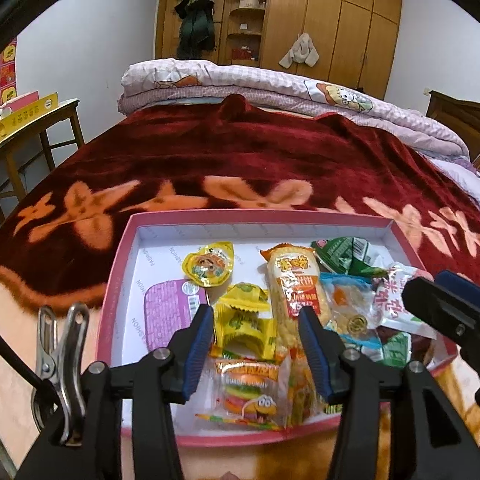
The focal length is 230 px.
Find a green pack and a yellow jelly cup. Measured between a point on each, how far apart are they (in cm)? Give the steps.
Green pack: at (344, 254), depth ≈ 17.7 cm
Yellow jelly cup: at (208, 267), depth ≈ 16.9 cm
Gap across the image ≈ 11.0 cm
Depth gap = 17.7 - 16.9 = 0.8 cm
Total distance = sqrt(gap across the image^2 + depth gap^2) = sqrt(11.0^2 + 0.8^2) = 11.0 cm
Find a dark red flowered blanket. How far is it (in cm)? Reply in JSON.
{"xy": [263, 155], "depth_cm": 37.3}
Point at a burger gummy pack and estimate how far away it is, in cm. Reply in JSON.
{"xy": [252, 395], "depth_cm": 11.2}
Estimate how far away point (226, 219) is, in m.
0.201
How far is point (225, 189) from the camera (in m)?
0.272
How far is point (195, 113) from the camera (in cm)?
56.0
